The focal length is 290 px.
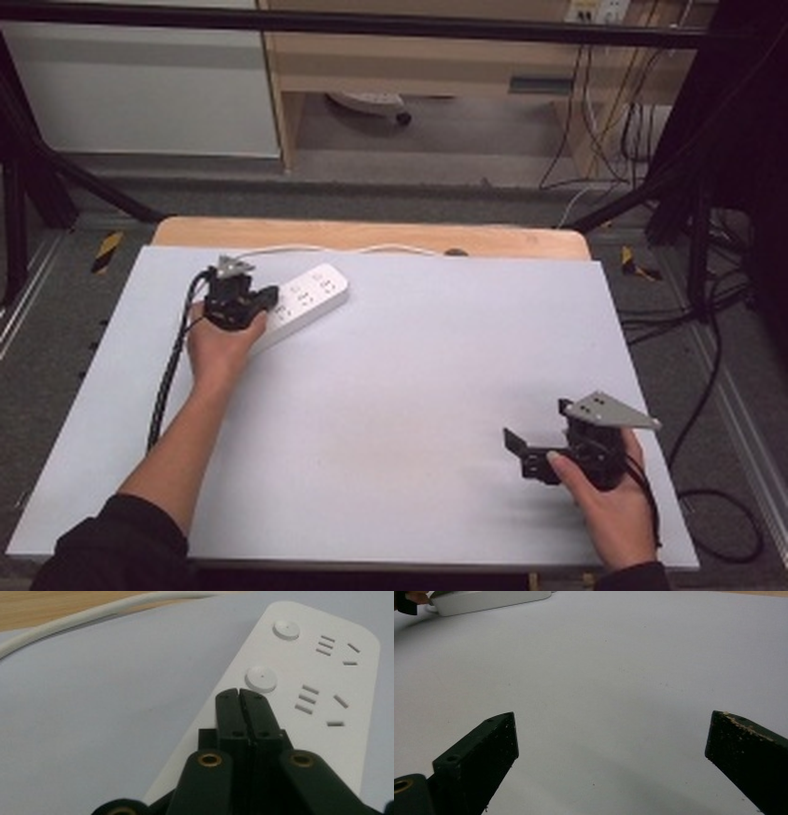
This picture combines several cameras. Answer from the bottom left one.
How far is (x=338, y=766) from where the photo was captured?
10.6 centimetres

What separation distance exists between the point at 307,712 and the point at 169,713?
7.0cm

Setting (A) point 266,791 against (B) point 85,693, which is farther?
(B) point 85,693

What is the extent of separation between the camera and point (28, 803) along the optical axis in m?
0.122

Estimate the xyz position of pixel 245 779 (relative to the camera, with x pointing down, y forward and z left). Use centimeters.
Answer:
(2.1, 7.8, -1.3)

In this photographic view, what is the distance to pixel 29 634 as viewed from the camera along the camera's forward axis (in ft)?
0.580

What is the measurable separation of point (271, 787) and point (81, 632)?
6.41 inches

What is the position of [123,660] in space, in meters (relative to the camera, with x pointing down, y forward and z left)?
(-0.026, 0.175, 0.044)

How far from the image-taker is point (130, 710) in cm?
15.4

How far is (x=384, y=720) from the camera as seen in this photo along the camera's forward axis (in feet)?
0.528

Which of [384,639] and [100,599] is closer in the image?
[384,639]

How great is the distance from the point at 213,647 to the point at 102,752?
0.096 meters

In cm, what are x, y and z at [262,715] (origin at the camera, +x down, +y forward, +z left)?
(0.4, 8.8, -2.0)

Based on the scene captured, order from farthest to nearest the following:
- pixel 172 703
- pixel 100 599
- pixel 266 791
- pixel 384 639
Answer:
pixel 100 599, pixel 384 639, pixel 172 703, pixel 266 791

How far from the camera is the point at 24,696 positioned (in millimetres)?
155

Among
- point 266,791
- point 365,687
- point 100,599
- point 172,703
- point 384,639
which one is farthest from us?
point 100,599

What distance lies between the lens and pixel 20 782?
0.416 feet

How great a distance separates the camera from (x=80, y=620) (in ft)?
0.616

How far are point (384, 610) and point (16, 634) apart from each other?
0.278 m

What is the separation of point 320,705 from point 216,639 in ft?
0.301

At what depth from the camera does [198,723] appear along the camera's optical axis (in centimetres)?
9.7

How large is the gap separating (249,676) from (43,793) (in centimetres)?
10.3
